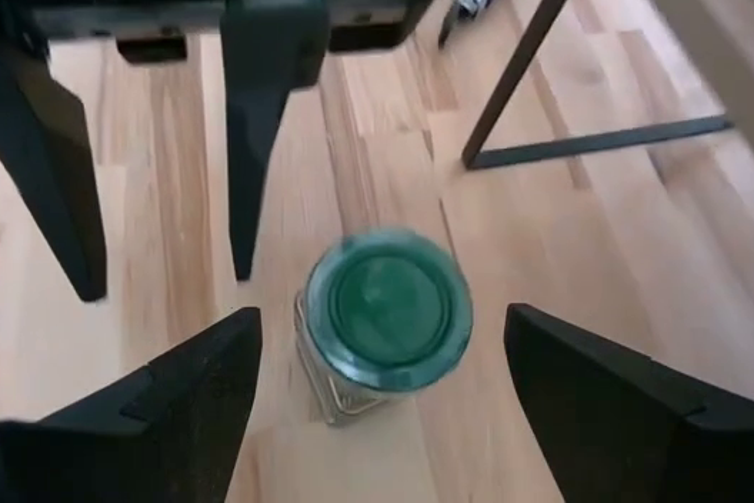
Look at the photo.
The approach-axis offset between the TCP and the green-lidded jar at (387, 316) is 1.3 cm.
